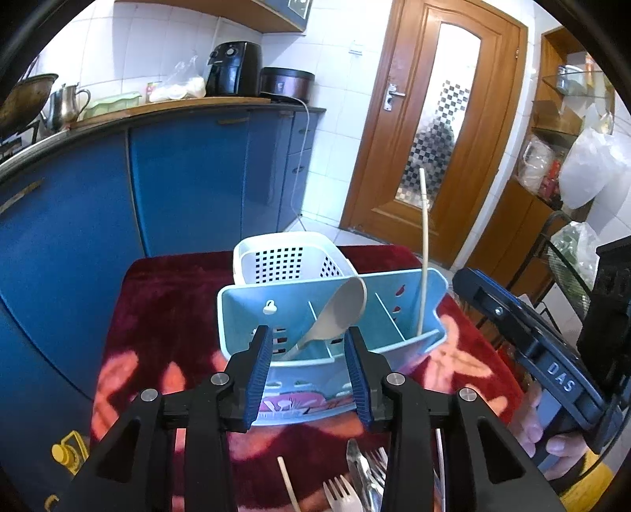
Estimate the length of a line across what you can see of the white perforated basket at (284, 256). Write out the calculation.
True span ≈ 12.9 cm
Edges: (233, 262), (339, 251)
Span in pixels = √((339 − 233)² + (262 − 251)²) = 107 px
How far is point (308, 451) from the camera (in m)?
0.184
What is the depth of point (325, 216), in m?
1.685
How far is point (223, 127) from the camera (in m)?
0.602
